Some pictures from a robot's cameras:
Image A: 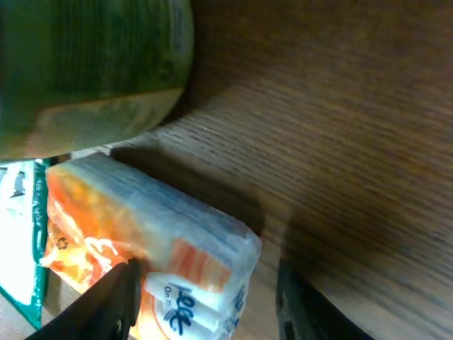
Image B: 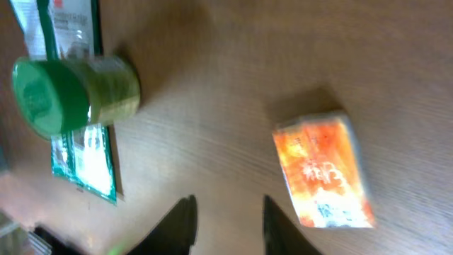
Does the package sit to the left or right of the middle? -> Right
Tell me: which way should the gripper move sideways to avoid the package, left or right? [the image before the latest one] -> Right
